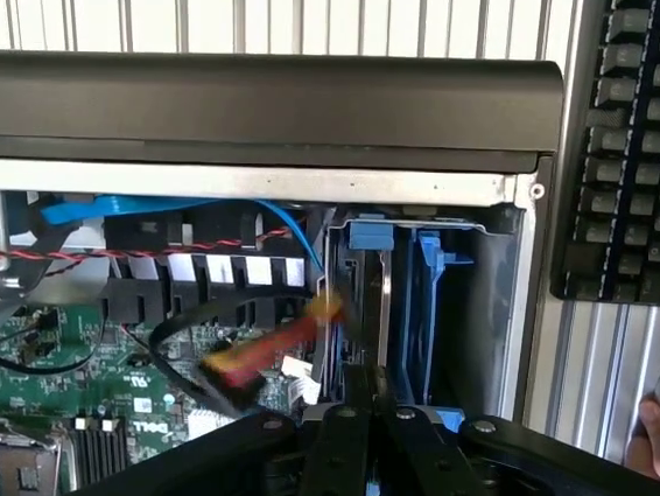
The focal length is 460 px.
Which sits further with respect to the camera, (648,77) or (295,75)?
(648,77)

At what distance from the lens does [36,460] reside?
356 mm

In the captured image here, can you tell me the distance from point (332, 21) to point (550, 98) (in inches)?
8.18

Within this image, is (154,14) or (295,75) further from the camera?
(154,14)

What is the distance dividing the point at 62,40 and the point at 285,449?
345 millimetres

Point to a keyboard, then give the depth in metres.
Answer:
(640, 131), 0.279 metres

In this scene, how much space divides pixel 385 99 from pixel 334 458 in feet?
0.365

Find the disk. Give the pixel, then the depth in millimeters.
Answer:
(383, 306), 184 millimeters

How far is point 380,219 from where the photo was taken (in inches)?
6.75

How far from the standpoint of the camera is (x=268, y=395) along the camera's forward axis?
339 mm

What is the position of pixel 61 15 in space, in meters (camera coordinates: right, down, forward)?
(-0.187, -0.162, 0.318)

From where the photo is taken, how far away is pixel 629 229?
286mm

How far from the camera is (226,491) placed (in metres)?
0.085

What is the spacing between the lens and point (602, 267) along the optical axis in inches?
11.71

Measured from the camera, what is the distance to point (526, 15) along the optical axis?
305 millimetres

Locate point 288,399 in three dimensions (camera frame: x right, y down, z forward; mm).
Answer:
(-31, 112, 337)

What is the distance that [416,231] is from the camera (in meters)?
0.200

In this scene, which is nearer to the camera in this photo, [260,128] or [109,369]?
[260,128]
